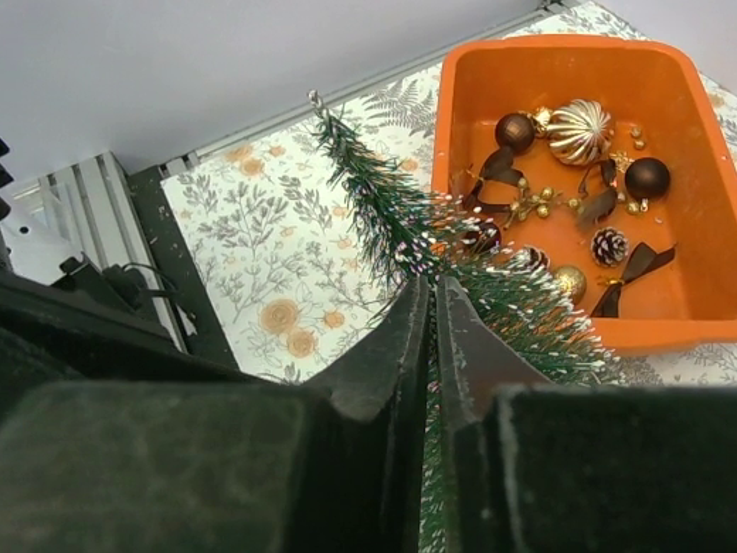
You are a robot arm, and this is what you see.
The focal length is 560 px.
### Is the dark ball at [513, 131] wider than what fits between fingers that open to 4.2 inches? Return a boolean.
False

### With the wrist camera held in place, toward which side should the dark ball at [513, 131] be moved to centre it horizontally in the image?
Left.

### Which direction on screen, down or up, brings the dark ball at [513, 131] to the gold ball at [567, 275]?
Down.

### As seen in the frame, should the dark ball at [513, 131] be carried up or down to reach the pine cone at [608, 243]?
Down.

